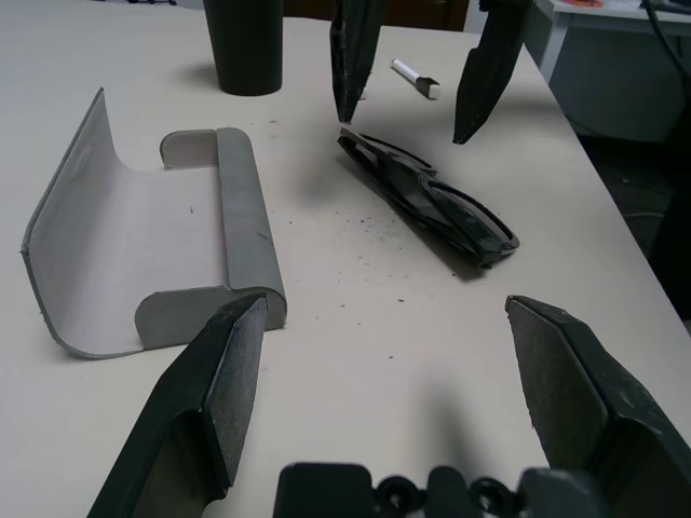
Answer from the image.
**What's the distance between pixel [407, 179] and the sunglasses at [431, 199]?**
0.026 m

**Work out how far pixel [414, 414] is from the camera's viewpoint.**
0.147 m

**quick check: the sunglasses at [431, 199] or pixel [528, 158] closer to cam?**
the sunglasses at [431, 199]

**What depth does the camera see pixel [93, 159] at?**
0.207 m

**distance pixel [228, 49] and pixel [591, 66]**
1.652 m

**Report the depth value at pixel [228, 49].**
0.356 m

